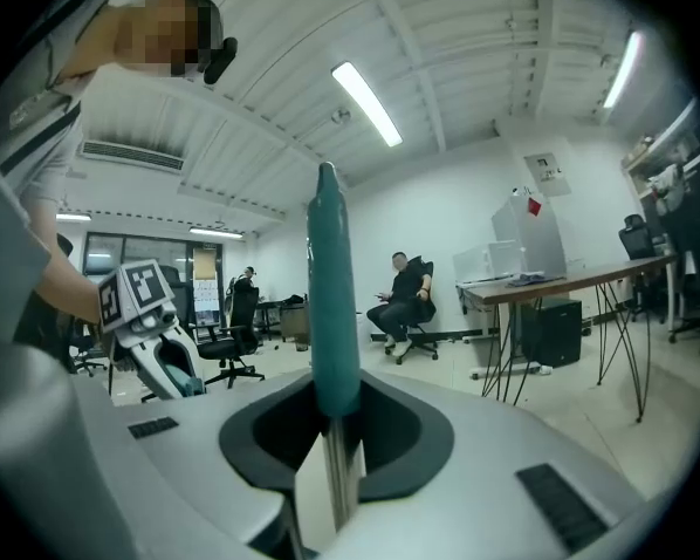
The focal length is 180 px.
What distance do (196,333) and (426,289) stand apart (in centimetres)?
450.8

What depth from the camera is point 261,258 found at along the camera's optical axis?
172.10 inches

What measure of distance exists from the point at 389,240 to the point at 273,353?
2502 millimetres

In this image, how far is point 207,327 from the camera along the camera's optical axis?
59.47 inches

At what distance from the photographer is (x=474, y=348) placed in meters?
1.679

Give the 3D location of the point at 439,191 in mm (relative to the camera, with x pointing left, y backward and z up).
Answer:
(-1234, -2157, 1208)

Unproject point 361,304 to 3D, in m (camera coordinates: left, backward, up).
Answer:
(-0.178, -2.812, -0.384)

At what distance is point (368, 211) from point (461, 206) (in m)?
1.381

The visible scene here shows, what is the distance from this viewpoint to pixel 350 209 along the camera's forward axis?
9.612 ft

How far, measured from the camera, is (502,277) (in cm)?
98.6

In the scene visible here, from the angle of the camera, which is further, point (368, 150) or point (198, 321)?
point (198, 321)

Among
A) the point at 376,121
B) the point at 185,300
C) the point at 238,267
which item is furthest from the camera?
the point at 238,267

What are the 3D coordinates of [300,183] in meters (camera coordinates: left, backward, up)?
(0.867, -2.846, 1.717)

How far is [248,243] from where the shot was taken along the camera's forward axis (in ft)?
14.722

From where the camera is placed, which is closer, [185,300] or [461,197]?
[185,300]

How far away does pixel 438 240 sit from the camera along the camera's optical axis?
7.197ft

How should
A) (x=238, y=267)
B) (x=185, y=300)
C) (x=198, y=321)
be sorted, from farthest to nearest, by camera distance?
(x=238, y=267), (x=198, y=321), (x=185, y=300)

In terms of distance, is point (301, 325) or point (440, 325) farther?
point (301, 325)

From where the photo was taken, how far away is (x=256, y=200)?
121.81 inches

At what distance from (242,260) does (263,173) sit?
2.880 meters

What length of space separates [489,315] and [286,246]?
388.7cm

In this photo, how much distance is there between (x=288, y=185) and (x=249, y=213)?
1039mm

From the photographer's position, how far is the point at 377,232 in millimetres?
2661
